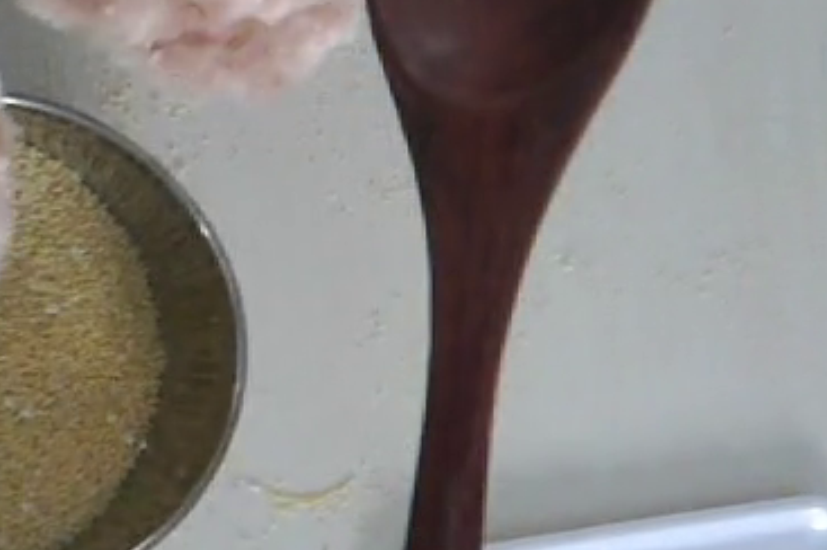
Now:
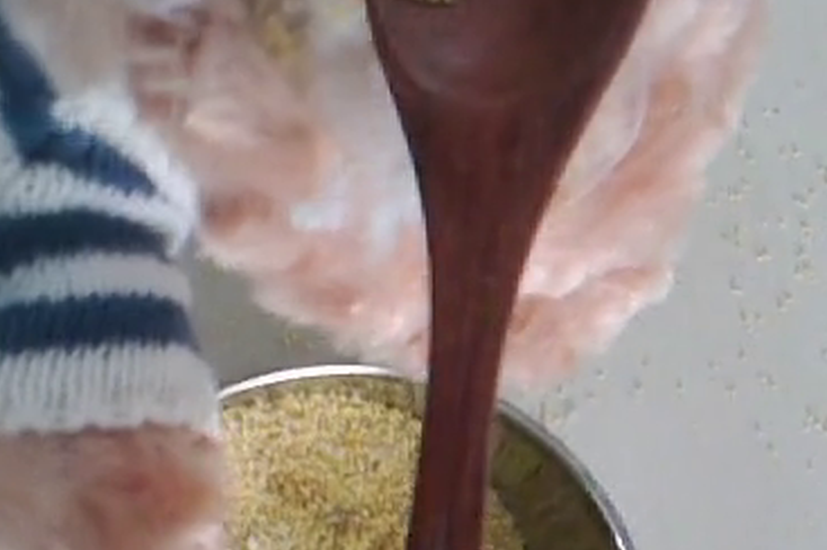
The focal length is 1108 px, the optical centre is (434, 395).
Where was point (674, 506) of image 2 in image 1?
[272, 254]
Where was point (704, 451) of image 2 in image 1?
[296, 212]
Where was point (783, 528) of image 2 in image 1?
[356, 276]
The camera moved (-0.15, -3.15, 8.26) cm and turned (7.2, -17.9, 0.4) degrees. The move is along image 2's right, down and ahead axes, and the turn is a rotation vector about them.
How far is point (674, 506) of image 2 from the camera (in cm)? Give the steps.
Same point in image 1: (272, 254)
Lens distortion: small
Corrected for the turn = (272, 254) rotated by (-7.2, 17.9, -0.4) degrees = (621, 395)
Shift in y = 395 − 506 = -111 px
Pixels from centre = 395 − 395 = 0 px
Depth = (focal length × move down − pixels from centre × move ahead) / shift = (1108 × (-3.15) − 0 × 8.26) / (-111) = (-3490.2 − 0) / (-111) = -3490.2 / (-111) = 31.4 cm
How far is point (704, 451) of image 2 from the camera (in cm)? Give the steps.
Same point in image 1: (296, 212)
Lens distortion: small
Corrected for the turn = (296, 212) rotated by (-7.2, 17.9, -0.4) degrees = (645, 353)
Shift in y = 353 − 451 = -98 px
Pixels from centre = 353 − 395 = -42 px
Depth = (focal length × move down − pixels from centre × move ahead) / shift = (1108 × (-3.15) − (-42) × 8.26) / (-98) = (-3490.2 − (-346.92)) / (-98) = -3143.28 / (-98) = 32.1 cm
